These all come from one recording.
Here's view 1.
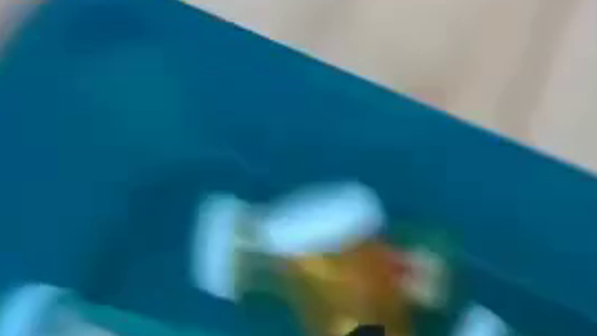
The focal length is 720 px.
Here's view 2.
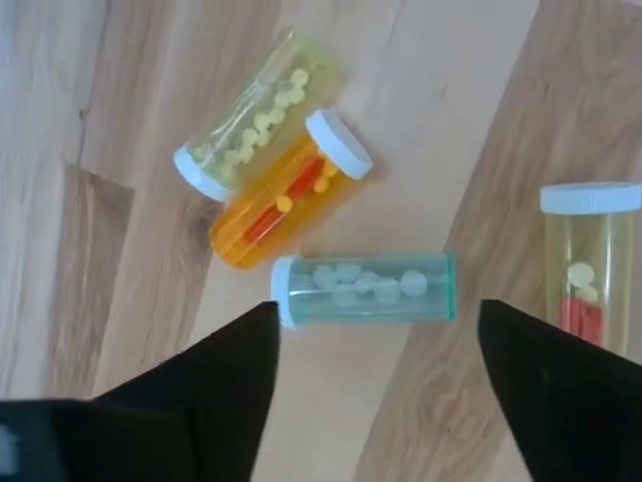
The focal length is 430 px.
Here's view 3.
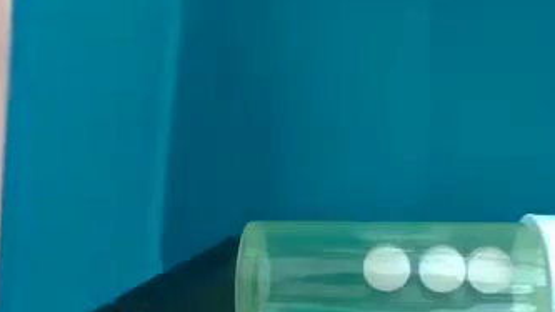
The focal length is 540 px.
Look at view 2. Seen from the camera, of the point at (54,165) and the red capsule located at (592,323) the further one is the point at (54,165).
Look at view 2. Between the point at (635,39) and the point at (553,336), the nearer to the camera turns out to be the point at (553,336).
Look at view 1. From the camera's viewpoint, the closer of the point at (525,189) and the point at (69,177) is the point at (525,189).
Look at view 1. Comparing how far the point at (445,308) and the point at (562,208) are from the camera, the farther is the point at (445,308).
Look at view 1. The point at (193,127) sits 21 centimetres from the camera.
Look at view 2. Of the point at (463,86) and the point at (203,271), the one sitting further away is the point at (203,271).
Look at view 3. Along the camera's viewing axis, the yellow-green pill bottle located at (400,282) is 9 centimetres out.
